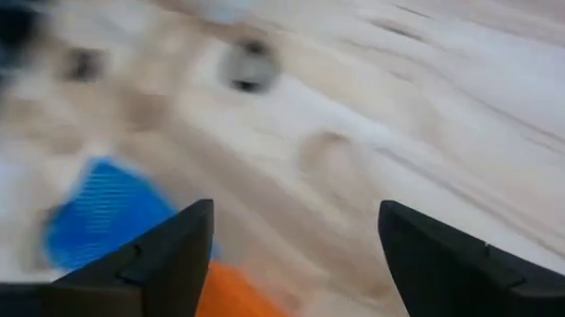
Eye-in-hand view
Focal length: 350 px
Relative to the camera, the spot at (491,11) sits at a depth of 28.7 cm.
From the spot at (339,169) to the spot at (270,77) it is 11.6 cm.
From the lens, the spot at (5,266) is about 44.3 cm away.
